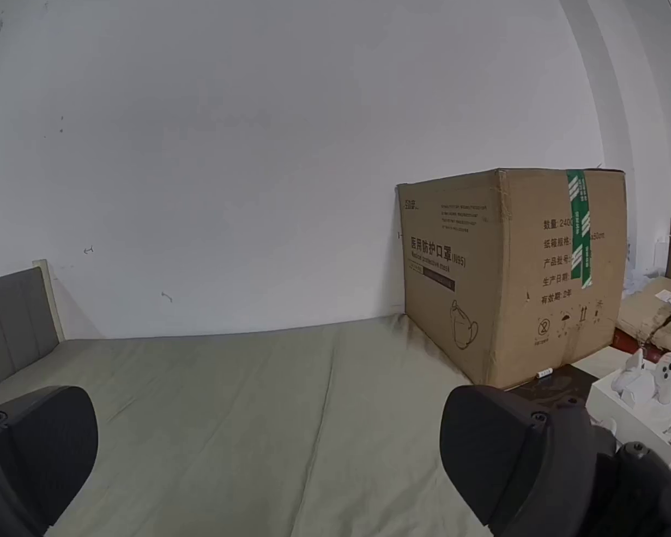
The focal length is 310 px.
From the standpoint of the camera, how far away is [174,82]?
93.2 cm

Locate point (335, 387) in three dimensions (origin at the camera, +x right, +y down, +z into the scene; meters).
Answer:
(0.009, 0.302, 0.756)

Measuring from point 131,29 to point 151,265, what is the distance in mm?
1048

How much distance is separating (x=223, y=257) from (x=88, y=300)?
656 mm

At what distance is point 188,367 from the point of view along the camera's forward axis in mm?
858

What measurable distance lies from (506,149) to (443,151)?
1.112 ft

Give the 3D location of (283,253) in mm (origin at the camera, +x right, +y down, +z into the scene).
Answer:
(-193, -54, 1134)

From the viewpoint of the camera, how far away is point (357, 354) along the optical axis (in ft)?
3.049

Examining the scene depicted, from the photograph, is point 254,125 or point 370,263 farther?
point 370,263

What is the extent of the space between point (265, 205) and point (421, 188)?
54.8cm

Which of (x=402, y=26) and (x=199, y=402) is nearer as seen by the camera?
(x=199, y=402)

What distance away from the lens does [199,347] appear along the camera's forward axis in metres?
1.007

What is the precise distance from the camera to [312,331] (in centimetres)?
112.5

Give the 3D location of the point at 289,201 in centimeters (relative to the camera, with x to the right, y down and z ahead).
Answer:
(-16.3, -24.3, 110.2)

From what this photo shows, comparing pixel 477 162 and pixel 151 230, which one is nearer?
pixel 151 230

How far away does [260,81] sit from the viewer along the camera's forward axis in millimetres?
995

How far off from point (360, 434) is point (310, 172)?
87.1cm

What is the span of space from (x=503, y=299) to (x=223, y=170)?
974 millimetres

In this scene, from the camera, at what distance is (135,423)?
561 millimetres

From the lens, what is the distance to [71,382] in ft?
2.237

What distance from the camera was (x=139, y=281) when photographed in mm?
1052
